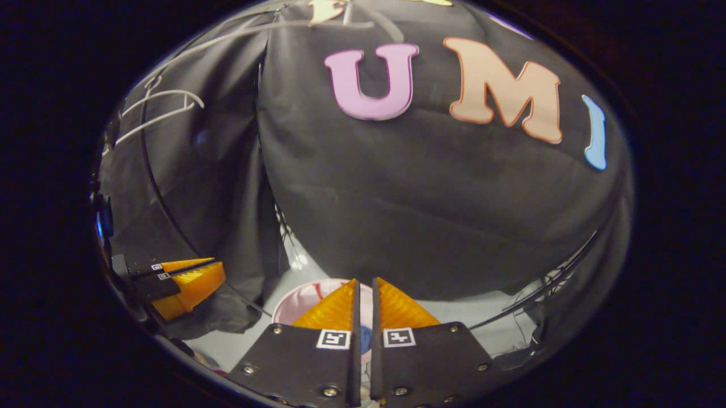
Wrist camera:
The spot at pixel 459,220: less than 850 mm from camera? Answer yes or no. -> yes
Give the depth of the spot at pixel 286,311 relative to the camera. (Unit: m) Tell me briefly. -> Seen from the camera, the spot at pixel 286,311 lies at a depth of 0.465 m.
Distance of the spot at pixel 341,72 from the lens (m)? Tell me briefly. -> The distance from the camera to the spot at pixel 341,72 is 0.374 m.
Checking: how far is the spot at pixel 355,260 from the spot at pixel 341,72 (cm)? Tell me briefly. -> From the spot at pixel 355,260 to the spot at pixel 341,72 it is 81.9 cm.
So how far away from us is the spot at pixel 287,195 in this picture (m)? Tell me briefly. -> In this image, the depth of the spot at pixel 287,195 is roughly 0.714 m.
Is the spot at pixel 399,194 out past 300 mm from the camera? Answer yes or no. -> yes
